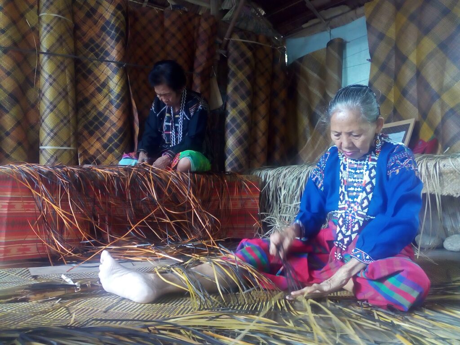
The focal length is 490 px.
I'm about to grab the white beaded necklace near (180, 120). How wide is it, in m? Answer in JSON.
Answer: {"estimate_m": 0.11}
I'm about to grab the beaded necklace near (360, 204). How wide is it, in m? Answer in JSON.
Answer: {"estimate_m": 0.11}
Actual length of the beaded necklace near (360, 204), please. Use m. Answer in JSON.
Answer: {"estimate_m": 0.47}
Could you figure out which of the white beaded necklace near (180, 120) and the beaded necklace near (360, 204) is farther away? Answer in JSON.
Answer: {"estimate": "white beaded necklace"}
